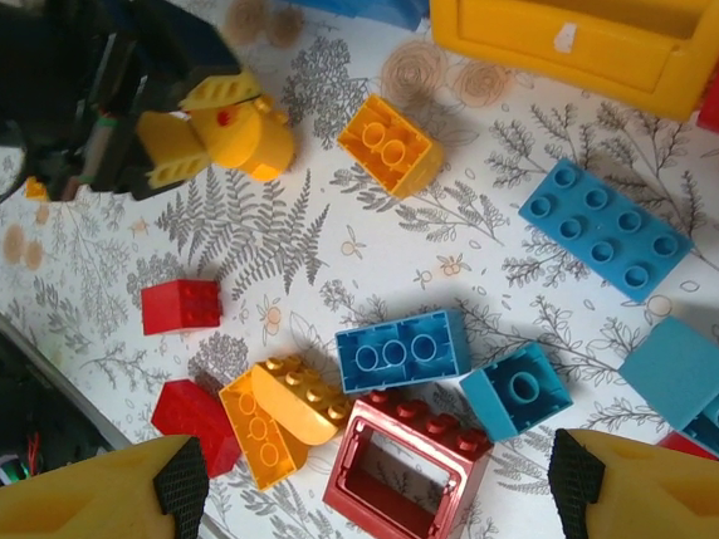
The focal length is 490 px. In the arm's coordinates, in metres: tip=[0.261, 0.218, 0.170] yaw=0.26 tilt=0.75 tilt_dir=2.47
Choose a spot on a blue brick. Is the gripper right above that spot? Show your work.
Blue brick: at (402, 351)
Where the gripper would land: (532, 385)
Error right in the image ≈ -0.064 m
Error up in the image ≈ 0.016 m
Image right, in the arm's axes = (cos(yaw), sin(yaw)) = (cos(0.26), sin(0.26)) = (0.966, 0.257)
Image up, in the arm's axes = (-sin(yaw), cos(yaw)) = (-0.257, 0.966)
Move = error right × image right + error up × image up = -0.064 × (0.966, 0.257) + 0.016 × (-0.257, 0.966) = (-0.066, -0.001) m
Goal = tip + move = (0.261, 0.218) + (-0.066, -0.001) = (0.195, 0.217) m
Distance to move = √((-0.066)² + (-0.001)²) = 0.066 m
Lined up (within 0.02 m)? 0.066 ≥ 0.02, so no
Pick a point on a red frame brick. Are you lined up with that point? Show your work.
Red frame brick: at (419, 422)
Where the gripper would land: (532, 385)
Error right in the image ≈ -0.051 m
Error up in the image ≈ -0.017 m
Image right, in the arm's axes = (cos(yaw), sin(yaw)) = (cos(0.26), sin(0.26)) = (0.966, 0.257)
Image up, in the arm's axes = (-sin(yaw), cos(yaw)) = (-0.257, 0.966)
Move = error right × image right + error up × image up = -0.051 × (0.966, 0.257) + (-0.017) × (-0.257, 0.966) = (-0.045, -0.030) m
Goal = tip + move = (0.261, 0.218) + (-0.045, -0.030) = (0.216, 0.188) m
Distance to move = √((-0.045)² + (-0.030)²) = 0.054 m
Lined up (within 0.02 m)? 0.054 ≥ 0.02, so no
